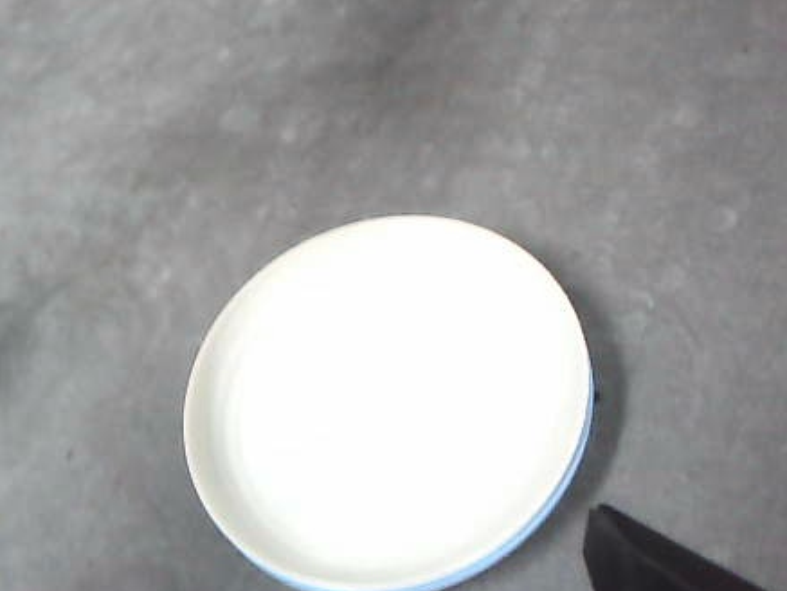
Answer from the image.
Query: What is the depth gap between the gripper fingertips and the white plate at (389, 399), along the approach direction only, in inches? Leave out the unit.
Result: 10.9
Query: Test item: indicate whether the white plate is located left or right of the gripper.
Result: right
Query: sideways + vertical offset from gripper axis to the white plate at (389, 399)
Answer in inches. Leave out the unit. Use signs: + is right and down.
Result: [2.1, 4.3]
